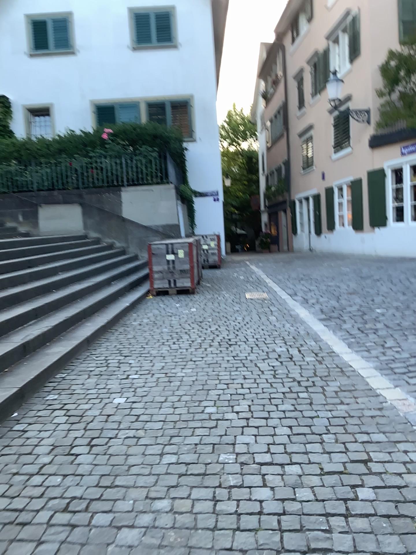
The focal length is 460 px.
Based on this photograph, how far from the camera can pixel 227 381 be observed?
3.74m

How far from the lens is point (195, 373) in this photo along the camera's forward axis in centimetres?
399

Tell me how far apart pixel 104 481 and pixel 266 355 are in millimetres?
2367

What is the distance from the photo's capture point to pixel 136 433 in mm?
2844

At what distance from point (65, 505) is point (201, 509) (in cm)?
64

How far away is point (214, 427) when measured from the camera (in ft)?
9.51

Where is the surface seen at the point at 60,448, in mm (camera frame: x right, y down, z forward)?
(-856, 1036, 2682)

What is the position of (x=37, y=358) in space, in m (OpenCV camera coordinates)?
(-1.52, 0.77, 4.09)

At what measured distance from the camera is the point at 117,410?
3.23 m

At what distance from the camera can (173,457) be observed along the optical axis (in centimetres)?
253

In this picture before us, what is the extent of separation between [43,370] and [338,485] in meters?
2.67

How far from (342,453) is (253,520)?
75 centimetres

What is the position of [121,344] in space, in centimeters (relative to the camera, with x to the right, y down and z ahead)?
(-92, 78, 491)

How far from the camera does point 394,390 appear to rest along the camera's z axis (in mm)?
3342

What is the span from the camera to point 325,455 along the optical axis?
8.14 feet

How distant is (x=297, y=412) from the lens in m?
3.07
